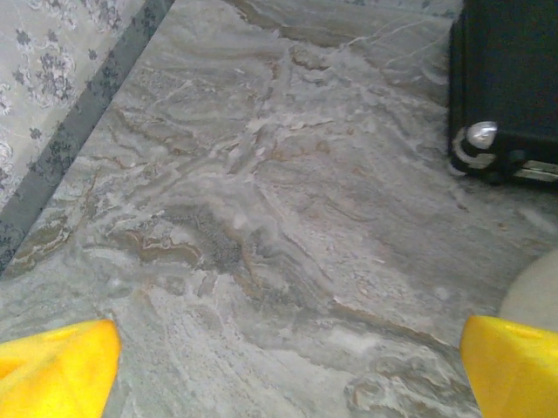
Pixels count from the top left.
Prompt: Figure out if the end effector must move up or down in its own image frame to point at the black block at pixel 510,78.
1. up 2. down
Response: 1

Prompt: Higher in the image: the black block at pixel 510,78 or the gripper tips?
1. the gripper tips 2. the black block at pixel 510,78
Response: 2

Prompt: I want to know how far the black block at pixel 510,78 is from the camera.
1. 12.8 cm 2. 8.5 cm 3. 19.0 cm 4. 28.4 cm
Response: 4

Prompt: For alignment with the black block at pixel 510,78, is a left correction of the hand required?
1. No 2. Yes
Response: 1

